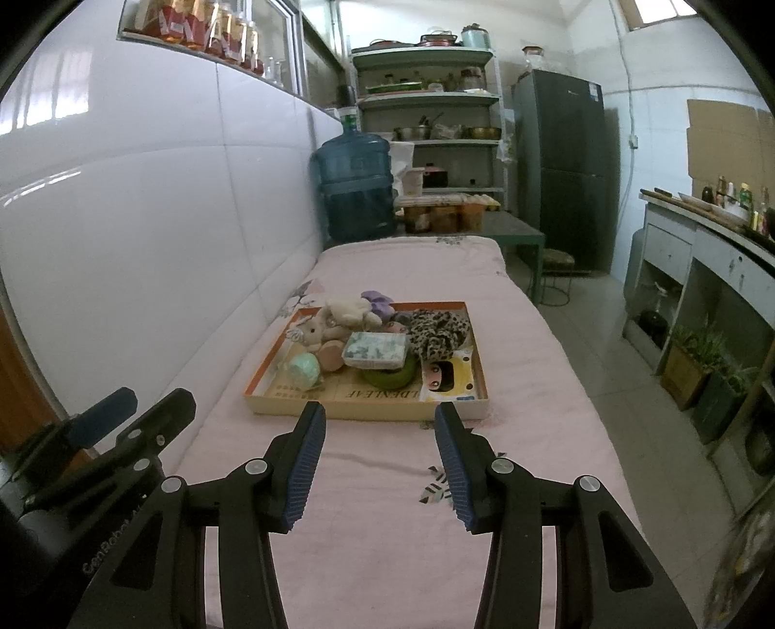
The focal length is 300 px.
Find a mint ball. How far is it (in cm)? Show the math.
Position in the image: (305, 370)
Edge pixels: (299, 354), (308, 390)
Size in the image = √((308 - 299)² + (390 - 354)²) = 37 px
True size ≈ 4.9 cm
Distance = focal length · true size / size in the image = 300 · 4.9 / 37 = 39.7 cm
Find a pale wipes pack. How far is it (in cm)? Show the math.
Position in the image: (377, 349)
Edge pixels: (343, 350), (407, 352)
Size in the image = √((407 - 343)² + (352 - 350)²) = 64 px
True size ≈ 8.3 cm
Distance = focal length · true size / size in the image = 300 · 8.3 / 64 = 38.9 cm
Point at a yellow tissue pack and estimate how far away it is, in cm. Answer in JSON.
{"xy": [448, 375], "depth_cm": 36.8}
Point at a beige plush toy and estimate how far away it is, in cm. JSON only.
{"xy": [339, 315], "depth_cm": 42.0}
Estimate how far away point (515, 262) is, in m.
2.104
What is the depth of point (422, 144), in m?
1.720
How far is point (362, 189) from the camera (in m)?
0.972
